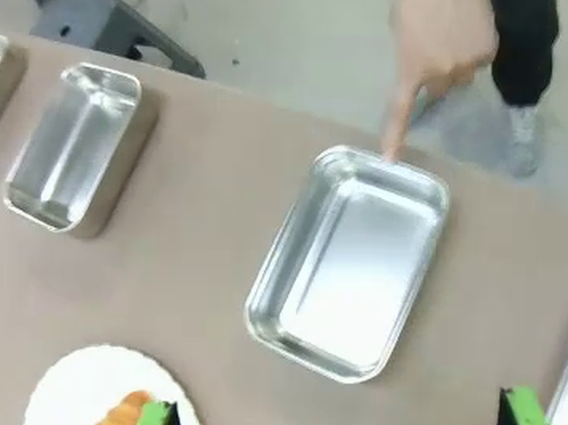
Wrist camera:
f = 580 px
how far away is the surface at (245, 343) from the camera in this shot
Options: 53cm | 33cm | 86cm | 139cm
53cm
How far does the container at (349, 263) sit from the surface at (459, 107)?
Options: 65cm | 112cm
112cm
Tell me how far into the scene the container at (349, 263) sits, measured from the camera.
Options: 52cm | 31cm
52cm
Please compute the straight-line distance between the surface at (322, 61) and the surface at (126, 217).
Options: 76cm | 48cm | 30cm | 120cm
120cm
